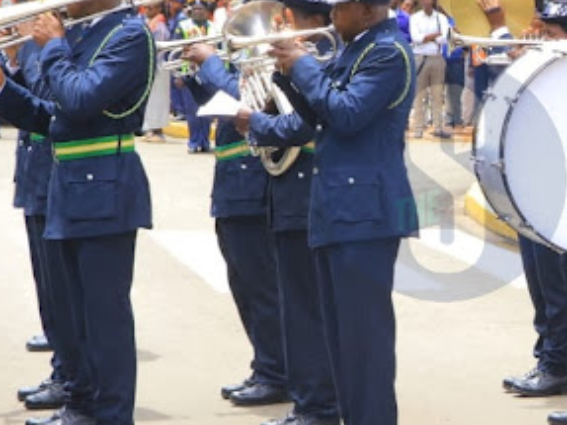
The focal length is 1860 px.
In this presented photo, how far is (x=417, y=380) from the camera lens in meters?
9.63

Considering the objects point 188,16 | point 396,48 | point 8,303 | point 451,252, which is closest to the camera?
point 396,48

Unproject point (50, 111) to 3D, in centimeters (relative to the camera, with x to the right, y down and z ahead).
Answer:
(-92, -40, 748)

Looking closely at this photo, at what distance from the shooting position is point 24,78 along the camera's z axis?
8555mm

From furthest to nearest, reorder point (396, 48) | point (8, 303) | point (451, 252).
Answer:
point (451, 252) → point (8, 303) → point (396, 48)

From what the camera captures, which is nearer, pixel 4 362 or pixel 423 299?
pixel 4 362

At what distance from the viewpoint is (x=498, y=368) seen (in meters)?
9.91

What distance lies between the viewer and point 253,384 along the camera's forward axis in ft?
30.1

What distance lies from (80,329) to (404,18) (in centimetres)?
1555

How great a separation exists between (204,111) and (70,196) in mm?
764

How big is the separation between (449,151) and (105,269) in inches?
590

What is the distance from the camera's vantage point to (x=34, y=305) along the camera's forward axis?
12.2 meters

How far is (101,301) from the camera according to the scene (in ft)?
23.8

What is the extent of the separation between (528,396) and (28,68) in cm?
290

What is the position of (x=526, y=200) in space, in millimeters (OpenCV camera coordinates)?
(922, -44, 7023)

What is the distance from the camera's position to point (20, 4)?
7588 mm

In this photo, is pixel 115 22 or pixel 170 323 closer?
pixel 115 22

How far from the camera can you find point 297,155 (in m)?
8.26

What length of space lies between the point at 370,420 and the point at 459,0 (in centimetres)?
638

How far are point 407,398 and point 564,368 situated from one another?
2.61 feet

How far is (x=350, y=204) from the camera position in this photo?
7139 millimetres

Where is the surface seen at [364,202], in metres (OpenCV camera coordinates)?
(0.31, -0.04, 7.13)

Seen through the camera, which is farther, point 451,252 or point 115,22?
point 451,252
